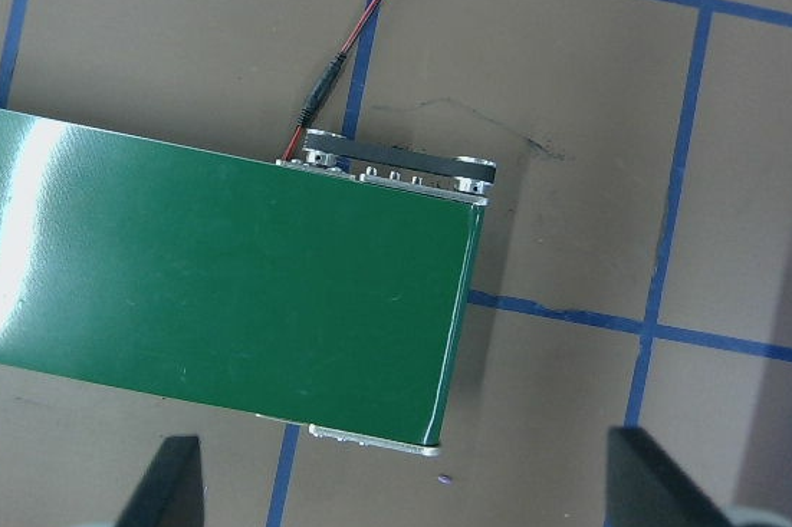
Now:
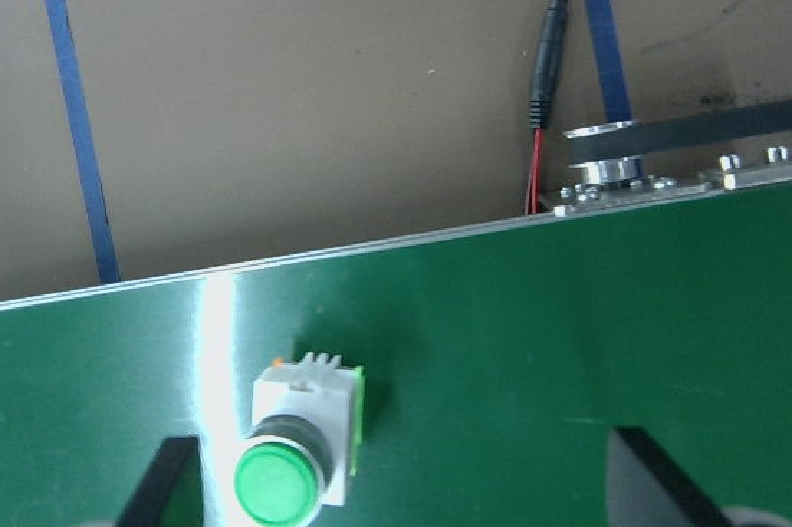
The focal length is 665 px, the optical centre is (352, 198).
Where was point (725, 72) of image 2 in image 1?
[410, 136]
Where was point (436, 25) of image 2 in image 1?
[267, 43]
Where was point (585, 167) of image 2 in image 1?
[309, 151]
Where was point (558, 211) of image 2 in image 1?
[277, 162]
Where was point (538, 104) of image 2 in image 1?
[304, 112]
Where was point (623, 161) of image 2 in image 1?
[328, 155]
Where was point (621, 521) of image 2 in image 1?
on the gripper
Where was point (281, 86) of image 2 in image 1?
[160, 40]
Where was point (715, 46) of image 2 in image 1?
[410, 120]
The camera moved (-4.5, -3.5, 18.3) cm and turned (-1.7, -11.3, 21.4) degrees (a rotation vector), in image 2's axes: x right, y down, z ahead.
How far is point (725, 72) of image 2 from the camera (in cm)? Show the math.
Match in image 1: (410, 136)
Lens distortion: small
Corrected for the turn = (410, 136) rotated by (1.7, 11.3, -21.4) degrees = (512, 72)
Parallax in x = 512 − 725 = -213 px
Pixels from centre = 512 − 352 = 160 px
Depth = (focal length × move right − pixels from centre × move ahead) / parallax = (665 × (-4.5) − 160 × 18.3) / (-213) = (-2992.5 − 2928) / (-213) = -5920.5 / (-213) = 27.8 cm
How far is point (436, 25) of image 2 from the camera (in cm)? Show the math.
Match in image 1: (267, 43)
Lens distortion: small
Corrected for the turn = (267, 43) rotated by (1.7, 11.3, -21.4) degrees = (342, 42)
Parallax in x = 342 − 436 = -94 px
Pixels from centre = 342 − 352 = -10 px
Depth = (focal length × move right − pixels from centre × move ahead) / parallax = (665 × (-4.5) − (-10) × 18.3) / (-94) = (-2992.5 − (-183)) / (-94) = -2809.5 / (-94) = 29.9 cm
